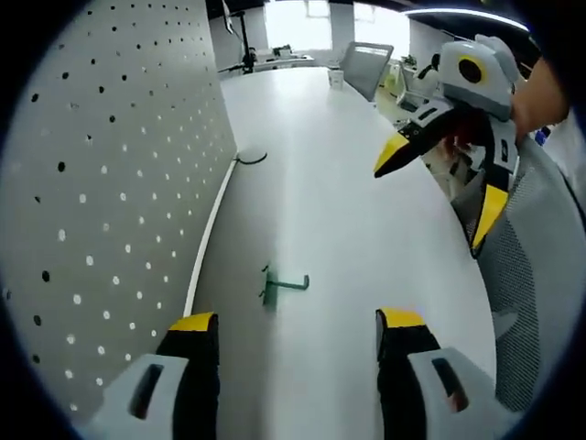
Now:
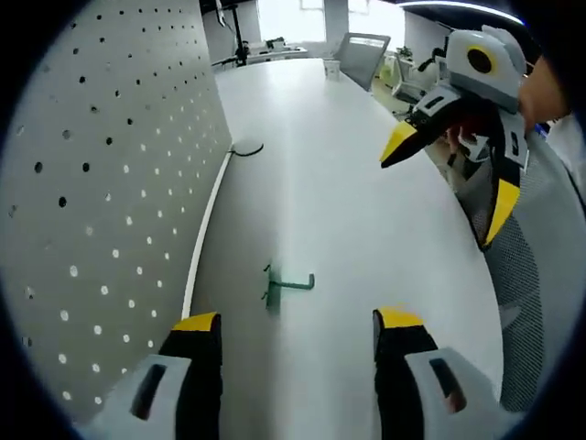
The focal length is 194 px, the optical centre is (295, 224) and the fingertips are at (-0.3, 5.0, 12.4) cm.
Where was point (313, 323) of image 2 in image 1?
[307, 321]
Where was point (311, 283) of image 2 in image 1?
[306, 284]
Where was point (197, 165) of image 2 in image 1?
[203, 172]
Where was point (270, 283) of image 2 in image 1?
[267, 282]
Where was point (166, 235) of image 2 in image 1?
[173, 235]
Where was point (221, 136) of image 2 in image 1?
[226, 144]
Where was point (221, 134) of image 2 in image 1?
[226, 142]
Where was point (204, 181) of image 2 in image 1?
[210, 187]
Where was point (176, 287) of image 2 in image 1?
[180, 284]
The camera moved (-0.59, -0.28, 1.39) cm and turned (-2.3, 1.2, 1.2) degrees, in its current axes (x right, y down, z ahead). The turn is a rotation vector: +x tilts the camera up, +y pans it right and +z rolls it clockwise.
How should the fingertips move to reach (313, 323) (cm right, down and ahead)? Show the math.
In image 1: (307, 321)
Lens distortion: small
Corrected for the turn = (307, 321) rotated by (2.3, -1.2, -1.2) degrees = (305, 311)
Disparity in y = 311 - 323 = -12 px
Pixels from centre = 311 - 224 = 87 px
Depth = (focal length * move down - pixels from centre * move ahead) / disparity = (194 * (-0.28) - 87 * 1.39) / (-12) = (-54.32 - 120.93) / (-12) = -175.25 / (-12) = 14.6 cm
Right of the camera ≈ 1.5 cm
Down from the camera ≈ 8.2 cm
Offset = (right, down, depth) - fingertips = (1.5, 8.2, 14.6) - (-0.3, 5.0, 12.4) = (1.8, 3.2, 2.2) cm
If I closed now, would that point be between the fingertips? no
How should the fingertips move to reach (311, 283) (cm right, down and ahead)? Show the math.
In image 1: (306, 284)
Lens distortion: small
Corrected for the turn = (306, 284) rotated by (2.3, -1.2, -1.2) degrees = (303, 275)
Disparity in x = 303 - 311 = -8 px, too small to triangulate
Depth by eye ≈ 17.0 cm
Right of the camera ≈ 1.5 cm
Down from the camera ≈ 5.4 cm
Offset = (right, down, depth) - fingertips = (1.5, 5.4, 17.0) - (-0.3, 5.0, 12.4) = (1.8, 0.4, 4.6) cm
If I closed now, would that point be between the fingertips? no
